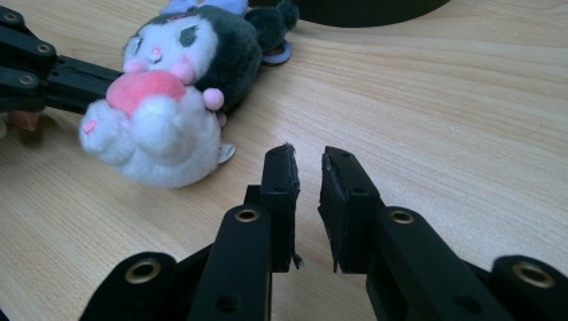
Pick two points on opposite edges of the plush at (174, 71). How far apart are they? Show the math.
Physical size ~ 6.3 cm
Edge pixels: (124, 46), (237, 103)
Size in the image = sqrt((237 - 124)**2 + (103 - 46)**2) = 127 px
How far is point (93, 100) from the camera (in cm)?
15.0
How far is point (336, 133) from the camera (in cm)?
15.1
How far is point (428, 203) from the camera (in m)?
0.13
